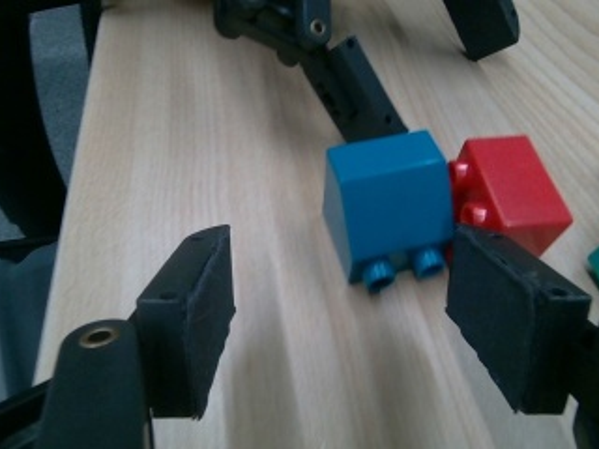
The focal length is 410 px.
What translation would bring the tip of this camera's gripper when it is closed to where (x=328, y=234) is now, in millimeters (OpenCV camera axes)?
(-1, -3, 26)

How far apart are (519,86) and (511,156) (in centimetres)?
8.7

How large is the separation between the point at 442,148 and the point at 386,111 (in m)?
0.038

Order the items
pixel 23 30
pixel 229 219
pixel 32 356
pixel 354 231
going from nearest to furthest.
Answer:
pixel 354 231, pixel 229 219, pixel 32 356, pixel 23 30

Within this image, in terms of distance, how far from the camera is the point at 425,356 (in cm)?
11.5

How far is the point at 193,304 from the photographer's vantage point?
0.068m

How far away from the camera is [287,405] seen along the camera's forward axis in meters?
0.109

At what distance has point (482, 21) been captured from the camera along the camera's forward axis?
17.7cm

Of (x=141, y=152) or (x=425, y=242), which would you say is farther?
(x=141, y=152)

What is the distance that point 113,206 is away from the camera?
147mm

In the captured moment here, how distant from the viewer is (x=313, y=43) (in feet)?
0.407

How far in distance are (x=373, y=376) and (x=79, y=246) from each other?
0.104 metres

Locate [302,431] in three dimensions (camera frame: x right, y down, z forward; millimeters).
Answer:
(1, 54, 106)

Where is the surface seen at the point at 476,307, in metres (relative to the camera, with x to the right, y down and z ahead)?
(0.036, 0.017, 0.082)

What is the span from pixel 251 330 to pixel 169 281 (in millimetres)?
56

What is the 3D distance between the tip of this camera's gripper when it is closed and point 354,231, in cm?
0.7

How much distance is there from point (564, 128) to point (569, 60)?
4.9cm

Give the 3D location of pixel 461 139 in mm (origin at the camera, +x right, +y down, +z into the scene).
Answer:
(65, -34, 162)

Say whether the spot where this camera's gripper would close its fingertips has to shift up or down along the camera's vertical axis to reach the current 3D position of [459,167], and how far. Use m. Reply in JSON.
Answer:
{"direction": "up", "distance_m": 0.023}

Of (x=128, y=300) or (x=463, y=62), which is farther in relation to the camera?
(x=463, y=62)

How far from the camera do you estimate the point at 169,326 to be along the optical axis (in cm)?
6.5

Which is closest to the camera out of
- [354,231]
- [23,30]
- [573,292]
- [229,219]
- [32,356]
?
[573,292]

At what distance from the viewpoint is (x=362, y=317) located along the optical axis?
0.400ft

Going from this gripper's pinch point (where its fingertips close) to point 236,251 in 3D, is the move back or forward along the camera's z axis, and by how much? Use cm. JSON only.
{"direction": "forward", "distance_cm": 2.3}

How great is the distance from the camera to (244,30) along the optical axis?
12.5 centimetres

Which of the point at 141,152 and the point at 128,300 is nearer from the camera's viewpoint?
the point at 128,300

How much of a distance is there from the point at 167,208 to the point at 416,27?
156mm
